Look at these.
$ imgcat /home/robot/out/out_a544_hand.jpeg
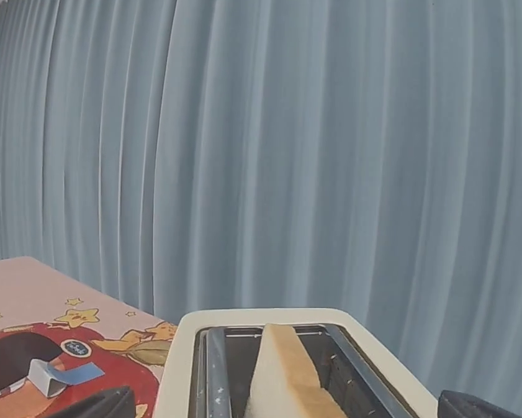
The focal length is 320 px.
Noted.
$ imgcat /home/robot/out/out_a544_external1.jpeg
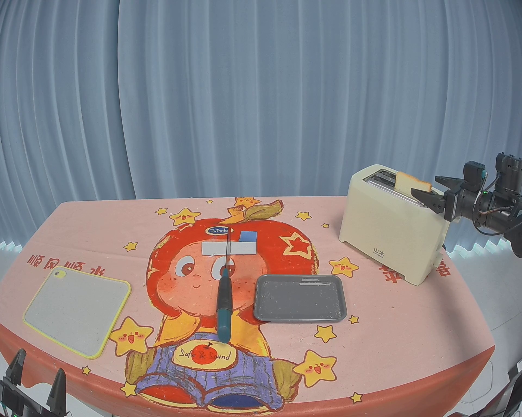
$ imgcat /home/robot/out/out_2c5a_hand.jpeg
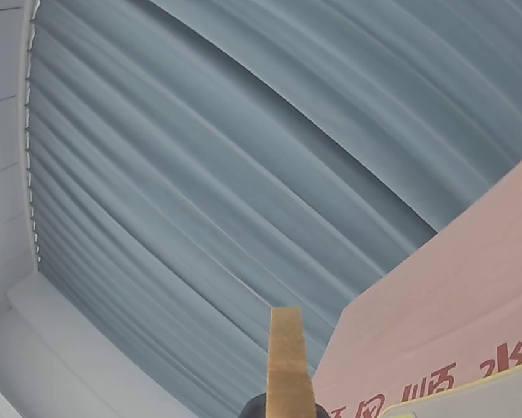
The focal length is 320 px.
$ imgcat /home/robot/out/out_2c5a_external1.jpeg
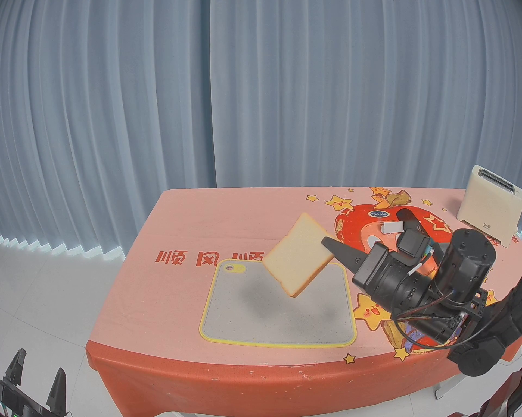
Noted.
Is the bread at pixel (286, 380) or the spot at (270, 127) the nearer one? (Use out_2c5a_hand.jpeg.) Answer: bread at pixel (286, 380)
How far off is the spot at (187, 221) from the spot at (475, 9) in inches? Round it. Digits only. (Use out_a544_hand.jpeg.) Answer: 44
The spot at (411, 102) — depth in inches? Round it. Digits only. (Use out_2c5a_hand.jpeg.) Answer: 34
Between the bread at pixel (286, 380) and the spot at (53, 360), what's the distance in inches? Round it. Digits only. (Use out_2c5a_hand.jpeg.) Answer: 152
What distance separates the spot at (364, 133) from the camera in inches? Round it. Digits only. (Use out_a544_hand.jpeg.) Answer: 33
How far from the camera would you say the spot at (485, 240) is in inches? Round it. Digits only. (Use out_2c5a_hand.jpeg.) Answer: 14
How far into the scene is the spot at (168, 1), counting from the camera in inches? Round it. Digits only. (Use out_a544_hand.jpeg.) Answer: 47
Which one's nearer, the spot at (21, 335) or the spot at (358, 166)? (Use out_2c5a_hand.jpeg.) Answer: spot at (358, 166)
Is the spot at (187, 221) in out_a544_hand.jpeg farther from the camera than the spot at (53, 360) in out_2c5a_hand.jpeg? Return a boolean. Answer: false
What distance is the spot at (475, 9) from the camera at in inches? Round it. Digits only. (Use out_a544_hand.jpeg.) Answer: 25
